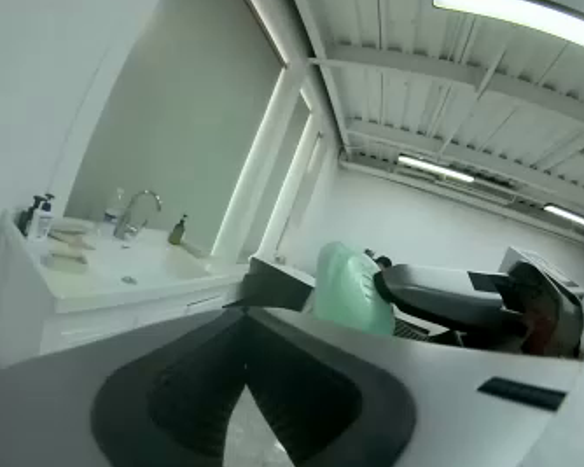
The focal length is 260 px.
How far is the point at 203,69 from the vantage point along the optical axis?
136.1 centimetres

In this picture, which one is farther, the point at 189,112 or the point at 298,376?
the point at 189,112

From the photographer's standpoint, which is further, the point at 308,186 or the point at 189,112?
the point at 308,186

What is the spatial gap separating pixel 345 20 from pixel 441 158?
269.5cm

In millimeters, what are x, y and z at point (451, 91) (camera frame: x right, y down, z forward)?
(1669, -1334, 2268)

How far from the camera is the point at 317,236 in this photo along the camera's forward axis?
15.510ft

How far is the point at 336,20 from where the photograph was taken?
1827 millimetres

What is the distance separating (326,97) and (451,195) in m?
2.740

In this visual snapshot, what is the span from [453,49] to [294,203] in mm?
2688

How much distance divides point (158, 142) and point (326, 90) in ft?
8.030

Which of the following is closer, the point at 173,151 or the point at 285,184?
the point at 173,151

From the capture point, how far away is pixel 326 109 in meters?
3.248

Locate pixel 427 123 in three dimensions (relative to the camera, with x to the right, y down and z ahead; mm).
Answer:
(1826, -1365, 3152)

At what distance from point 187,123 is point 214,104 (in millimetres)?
266

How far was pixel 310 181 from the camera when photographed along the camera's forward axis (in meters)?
3.877

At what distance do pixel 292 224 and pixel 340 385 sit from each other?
12.831ft

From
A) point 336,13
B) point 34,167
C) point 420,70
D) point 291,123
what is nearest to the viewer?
point 34,167

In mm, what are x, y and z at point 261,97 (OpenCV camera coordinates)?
(-246, -1190, 2093)

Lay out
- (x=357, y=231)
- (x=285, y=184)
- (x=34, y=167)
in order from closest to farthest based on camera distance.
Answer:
(x=34, y=167) → (x=285, y=184) → (x=357, y=231)

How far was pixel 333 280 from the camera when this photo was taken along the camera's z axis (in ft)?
0.513

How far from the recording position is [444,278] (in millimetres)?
157

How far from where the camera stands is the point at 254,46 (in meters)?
1.700

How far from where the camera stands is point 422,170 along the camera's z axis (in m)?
4.264
